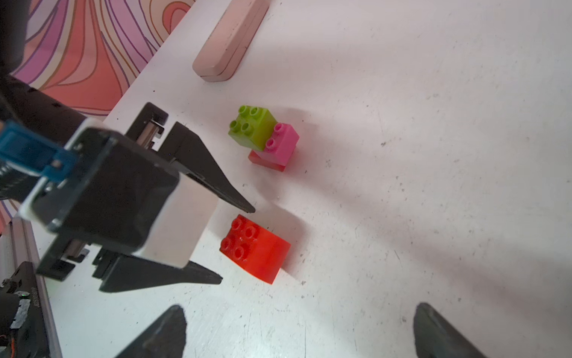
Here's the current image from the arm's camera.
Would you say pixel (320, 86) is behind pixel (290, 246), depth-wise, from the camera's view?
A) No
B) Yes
B) Yes
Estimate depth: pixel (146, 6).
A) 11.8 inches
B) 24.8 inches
B) 24.8 inches
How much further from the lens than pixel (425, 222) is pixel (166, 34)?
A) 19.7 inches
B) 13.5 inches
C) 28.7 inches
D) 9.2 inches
A) 19.7 inches
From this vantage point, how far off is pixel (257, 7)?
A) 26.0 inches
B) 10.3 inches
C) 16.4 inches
C) 16.4 inches
